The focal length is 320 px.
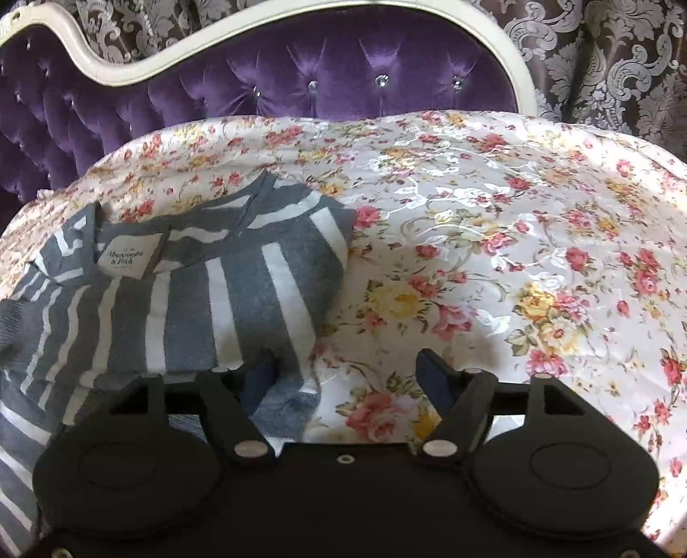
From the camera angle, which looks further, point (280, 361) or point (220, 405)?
point (280, 361)

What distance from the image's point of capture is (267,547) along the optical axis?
0.110 feet

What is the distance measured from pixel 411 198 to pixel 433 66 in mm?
241

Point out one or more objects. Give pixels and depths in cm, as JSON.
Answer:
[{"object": "purple tufted headboard", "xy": [343, 77], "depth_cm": 37.0}]

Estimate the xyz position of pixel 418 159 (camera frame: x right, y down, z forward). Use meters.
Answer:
(0.070, -0.117, 0.295)

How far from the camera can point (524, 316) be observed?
166 mm

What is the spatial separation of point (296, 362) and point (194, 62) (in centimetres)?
49.9

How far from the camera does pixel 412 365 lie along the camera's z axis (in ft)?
0.518

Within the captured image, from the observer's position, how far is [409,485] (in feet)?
0.156

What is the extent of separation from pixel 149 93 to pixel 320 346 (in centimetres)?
56.0

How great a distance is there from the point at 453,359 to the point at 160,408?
0.136 metres

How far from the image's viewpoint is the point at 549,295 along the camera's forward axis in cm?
17.2

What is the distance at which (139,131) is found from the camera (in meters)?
0.463

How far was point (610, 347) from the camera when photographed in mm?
142

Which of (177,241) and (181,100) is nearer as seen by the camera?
(177,241)

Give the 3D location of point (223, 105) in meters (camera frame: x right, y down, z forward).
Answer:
(-0.190, -0.265, 0.413)

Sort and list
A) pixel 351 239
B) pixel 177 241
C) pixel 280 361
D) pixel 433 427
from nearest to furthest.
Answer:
pixel 433 427
pixel 280 361
pixel 351 239
pixel 177 241

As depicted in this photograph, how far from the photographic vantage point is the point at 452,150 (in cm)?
30.6
